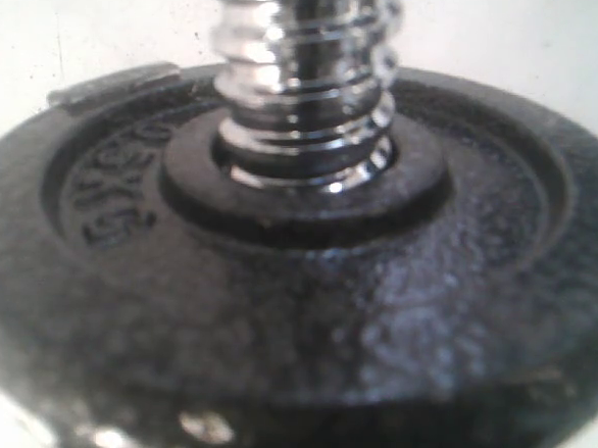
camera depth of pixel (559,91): 17.8 cm
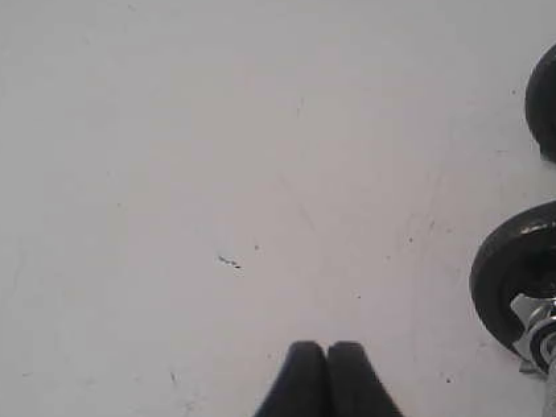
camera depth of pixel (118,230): 34.5 cm
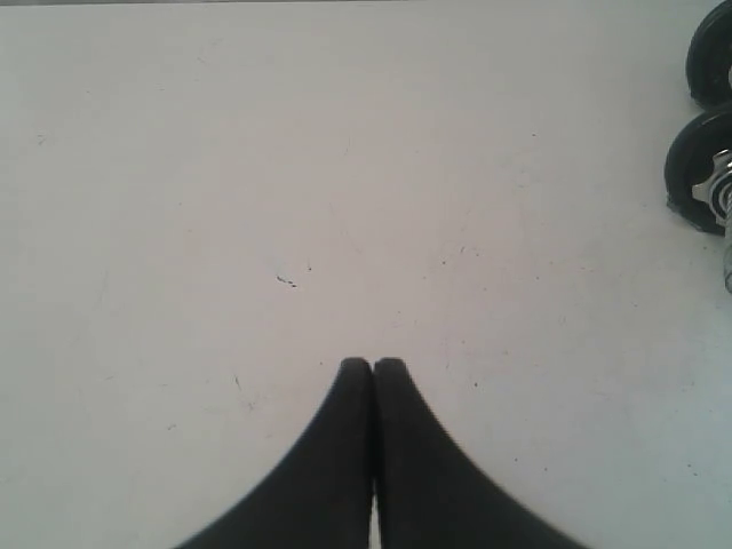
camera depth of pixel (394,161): 40.9 cm
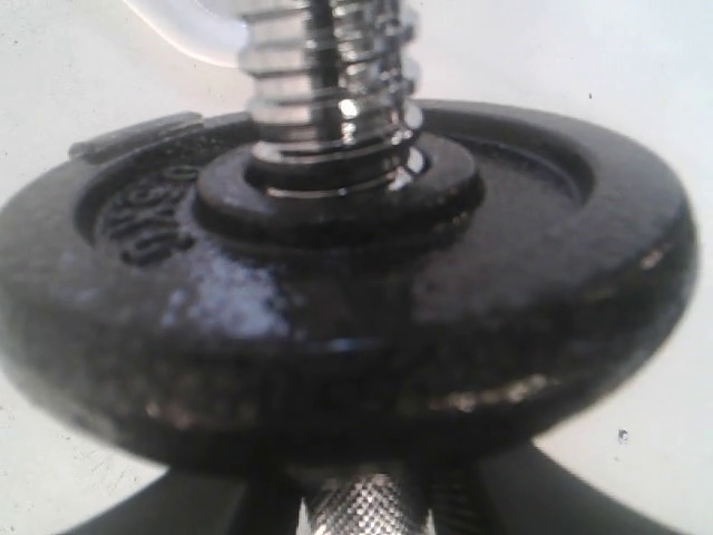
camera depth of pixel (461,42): 22.6 cm
